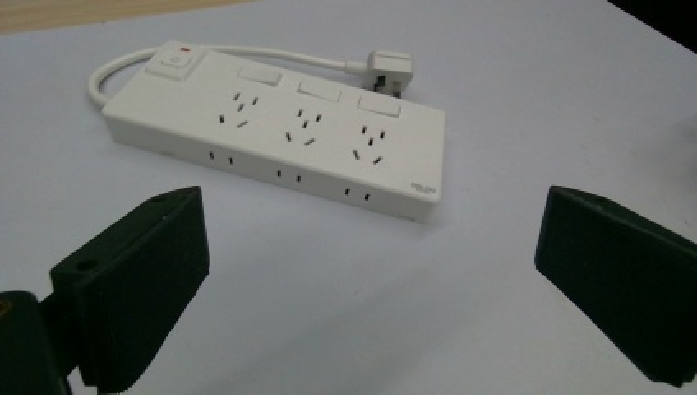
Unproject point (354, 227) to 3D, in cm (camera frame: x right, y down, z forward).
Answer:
(0.3, 1.9, 22.2)

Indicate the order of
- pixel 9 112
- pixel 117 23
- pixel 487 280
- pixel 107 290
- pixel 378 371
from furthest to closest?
pixel 117 23 → pixel 9 112 → pixel 487 280 → pixel 378 371 → pixel 107 290

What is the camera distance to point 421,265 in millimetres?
213

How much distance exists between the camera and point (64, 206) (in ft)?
0.668

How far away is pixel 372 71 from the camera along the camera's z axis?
275 millimetres

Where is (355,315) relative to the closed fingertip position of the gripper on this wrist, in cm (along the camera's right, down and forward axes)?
(-0.6, 6.1, 8.0)

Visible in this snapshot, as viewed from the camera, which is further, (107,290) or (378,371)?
(378,371)

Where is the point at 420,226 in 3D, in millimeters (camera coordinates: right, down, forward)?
(46, 18, 229)

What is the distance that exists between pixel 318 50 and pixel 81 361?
31.0cm

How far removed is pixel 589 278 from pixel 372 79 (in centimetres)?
23.5

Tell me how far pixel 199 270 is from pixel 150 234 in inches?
0.81

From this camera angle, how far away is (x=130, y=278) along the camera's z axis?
0.215ft

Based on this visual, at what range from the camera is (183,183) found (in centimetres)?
22.4

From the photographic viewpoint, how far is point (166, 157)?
0.764 feet

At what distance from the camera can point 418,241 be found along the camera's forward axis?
0.223 metres

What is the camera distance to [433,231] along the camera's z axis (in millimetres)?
228

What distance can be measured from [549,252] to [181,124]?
21.0 centimetres

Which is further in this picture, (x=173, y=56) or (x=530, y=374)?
(x=173, y=56)

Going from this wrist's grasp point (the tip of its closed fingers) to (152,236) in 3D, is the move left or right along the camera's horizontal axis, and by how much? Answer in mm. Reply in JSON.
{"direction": "left", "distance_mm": 49}

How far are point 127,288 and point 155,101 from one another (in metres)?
0.198

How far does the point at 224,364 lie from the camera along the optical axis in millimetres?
170

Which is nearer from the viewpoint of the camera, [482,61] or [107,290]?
[107,290]

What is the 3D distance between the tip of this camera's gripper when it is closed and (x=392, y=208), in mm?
114

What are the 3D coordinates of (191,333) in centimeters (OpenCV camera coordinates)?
(-7.8, 6.7, 17.6)

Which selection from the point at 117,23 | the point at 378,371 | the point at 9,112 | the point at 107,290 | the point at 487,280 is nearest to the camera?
the point at 107,290

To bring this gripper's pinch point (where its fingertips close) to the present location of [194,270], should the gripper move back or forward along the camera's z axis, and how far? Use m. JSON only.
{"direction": "back", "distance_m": 0.025}

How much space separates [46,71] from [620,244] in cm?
35.3
